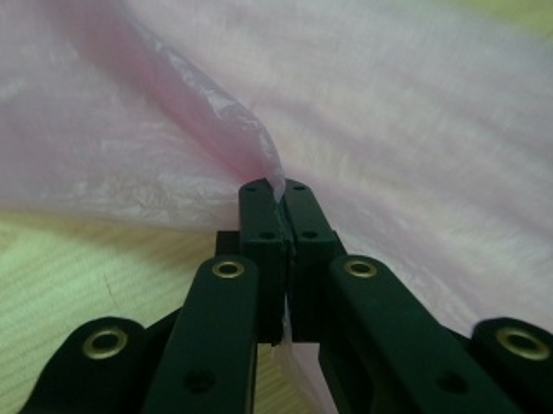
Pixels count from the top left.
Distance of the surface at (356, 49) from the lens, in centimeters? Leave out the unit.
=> 18
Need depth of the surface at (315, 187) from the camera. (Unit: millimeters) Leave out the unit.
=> 143
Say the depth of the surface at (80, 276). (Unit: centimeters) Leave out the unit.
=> 12
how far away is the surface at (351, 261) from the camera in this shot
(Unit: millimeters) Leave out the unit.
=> 77
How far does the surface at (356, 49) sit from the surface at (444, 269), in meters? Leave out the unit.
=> 0.11
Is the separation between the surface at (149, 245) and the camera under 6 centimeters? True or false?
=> false
